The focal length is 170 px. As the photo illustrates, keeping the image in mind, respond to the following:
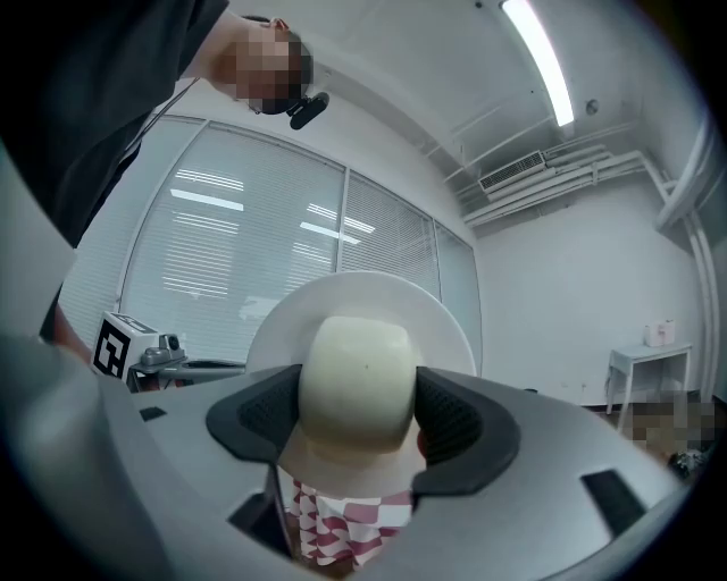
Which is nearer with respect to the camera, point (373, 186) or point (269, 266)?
point (269, 266)

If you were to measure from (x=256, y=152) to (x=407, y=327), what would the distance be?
1.34 meters

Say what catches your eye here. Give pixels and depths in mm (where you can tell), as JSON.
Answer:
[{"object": "plate", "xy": [365, 299], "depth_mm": 105}, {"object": "checked cloth", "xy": [340, 516]}]

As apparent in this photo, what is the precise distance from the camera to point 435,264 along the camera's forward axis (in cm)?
163.3

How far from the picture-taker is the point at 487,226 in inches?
92.66

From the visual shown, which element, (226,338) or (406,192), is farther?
(406,192)

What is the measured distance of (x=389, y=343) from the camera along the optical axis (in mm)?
83

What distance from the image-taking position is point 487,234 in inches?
92.10

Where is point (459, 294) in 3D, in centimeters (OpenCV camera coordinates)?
(111.2, 8.5, 180.9)

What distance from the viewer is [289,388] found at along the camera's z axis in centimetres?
6.7

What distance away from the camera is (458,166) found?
208.3 cm

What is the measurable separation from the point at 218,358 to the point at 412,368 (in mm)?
872

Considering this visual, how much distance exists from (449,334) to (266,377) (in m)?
0.10

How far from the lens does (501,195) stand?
1.83m

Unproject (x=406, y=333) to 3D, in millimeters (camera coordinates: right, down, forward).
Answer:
(25, 26, 93)

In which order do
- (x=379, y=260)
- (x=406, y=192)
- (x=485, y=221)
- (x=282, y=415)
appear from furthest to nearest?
(x=485, y=221)
(x=406, y=192)
(x=379, y=260)
(x=282, y=415)

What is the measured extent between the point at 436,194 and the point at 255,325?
2404mm

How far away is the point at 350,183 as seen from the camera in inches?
47.73
